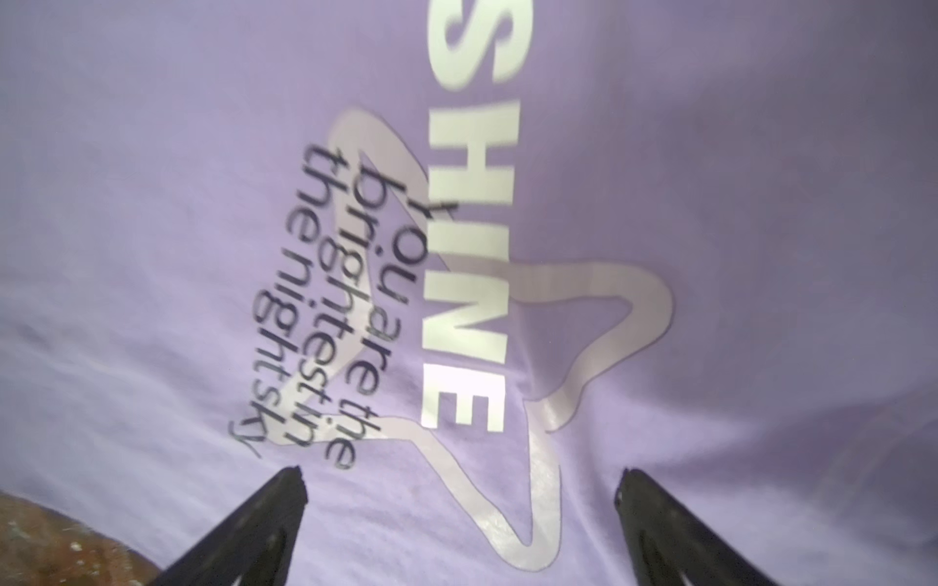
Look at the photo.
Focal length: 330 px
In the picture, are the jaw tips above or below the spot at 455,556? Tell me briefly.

In the picture, the jaw tips are above the spot at 455,556.

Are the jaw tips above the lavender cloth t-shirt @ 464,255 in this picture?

No.

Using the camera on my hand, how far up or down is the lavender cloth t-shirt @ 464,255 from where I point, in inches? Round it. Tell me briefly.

Nudge it 2 in up.

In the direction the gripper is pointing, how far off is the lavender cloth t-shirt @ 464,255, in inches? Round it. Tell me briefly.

2 in.

